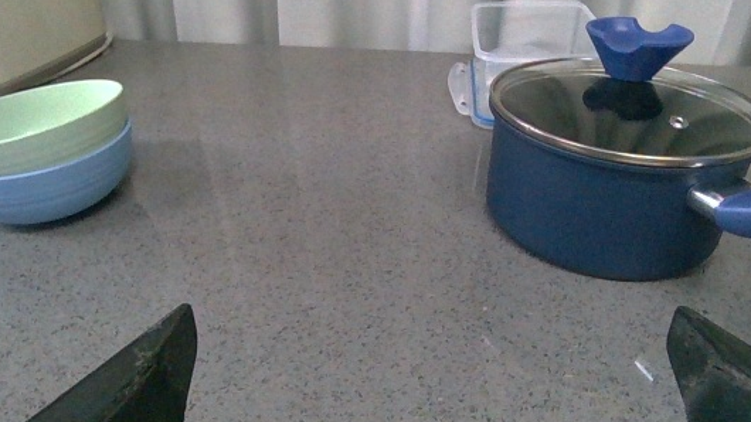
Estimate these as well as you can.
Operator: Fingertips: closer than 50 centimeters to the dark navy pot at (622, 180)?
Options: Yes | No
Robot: Yes
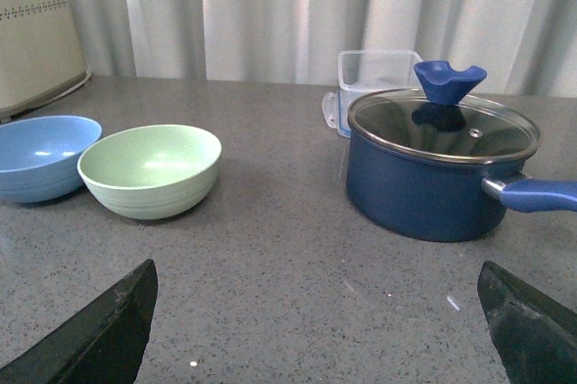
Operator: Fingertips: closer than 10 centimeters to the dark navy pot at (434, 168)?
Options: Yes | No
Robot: No
